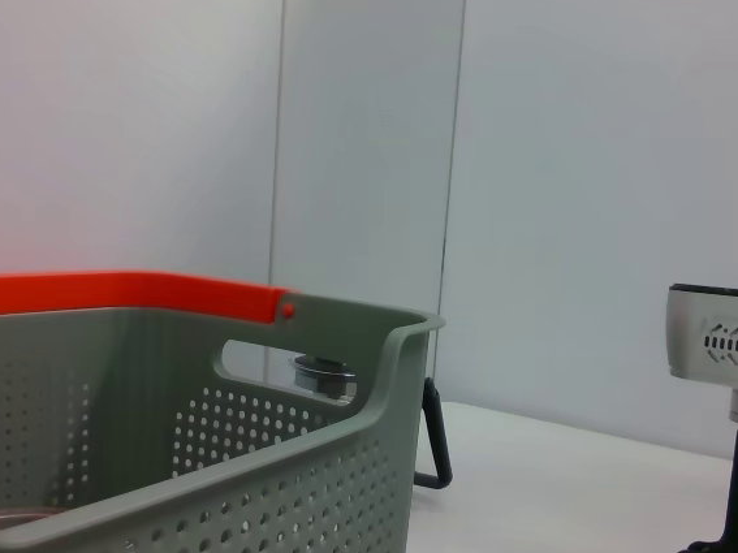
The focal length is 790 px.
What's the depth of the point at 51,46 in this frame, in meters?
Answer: 0.490
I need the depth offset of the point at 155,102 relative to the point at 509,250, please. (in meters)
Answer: -0.405
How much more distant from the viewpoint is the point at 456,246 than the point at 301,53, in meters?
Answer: 0.311
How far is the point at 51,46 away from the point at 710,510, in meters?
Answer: 0.636
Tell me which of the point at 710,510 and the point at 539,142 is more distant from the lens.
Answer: point at 539,142
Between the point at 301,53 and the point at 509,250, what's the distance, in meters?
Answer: 0.394
